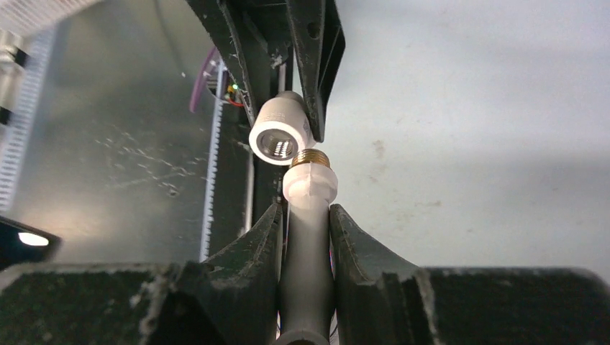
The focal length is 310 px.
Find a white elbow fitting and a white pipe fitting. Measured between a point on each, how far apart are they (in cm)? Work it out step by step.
White elbow fitting: at (280, 138), depth ≈ 20.5 cm
White pipe fitting: at (310, 179), depth ≈ 14.1 cm
Gap across the image ≈ 3.2 cm
Depth gap = 20.5 - 14.1 = 6.4 cm
Distance = √(gap across the image² + depth gap²) = √(3.2² + 6.4²) = 7.2 cm
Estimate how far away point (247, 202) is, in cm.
54.2
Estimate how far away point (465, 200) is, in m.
0.558
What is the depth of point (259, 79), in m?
0.219
